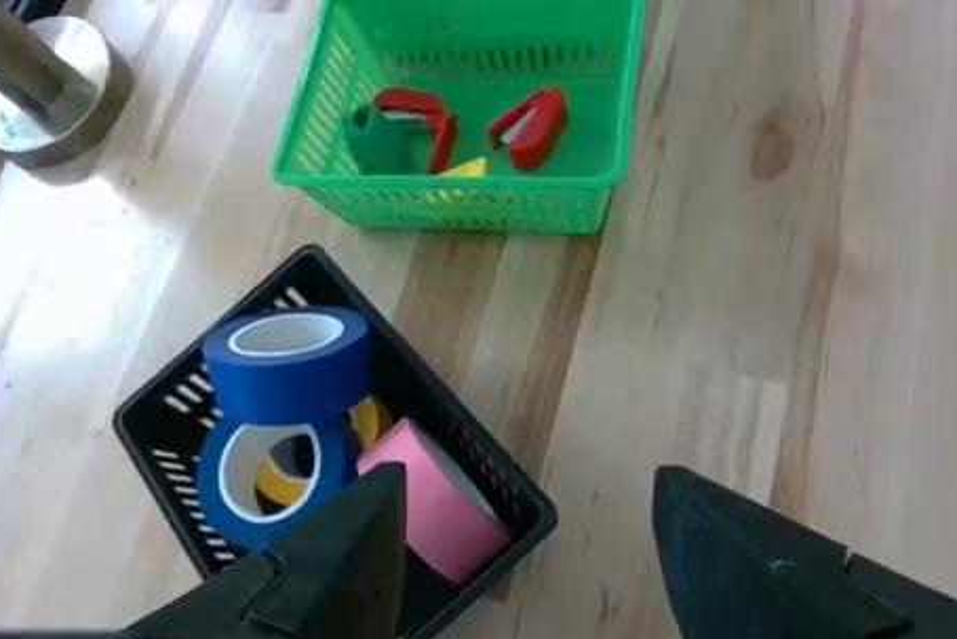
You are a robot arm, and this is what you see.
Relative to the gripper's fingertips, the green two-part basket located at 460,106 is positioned 0.5 inches to the left, 2.8 inches up and 11.6 inches forward.
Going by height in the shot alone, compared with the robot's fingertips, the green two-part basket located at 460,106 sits higher.
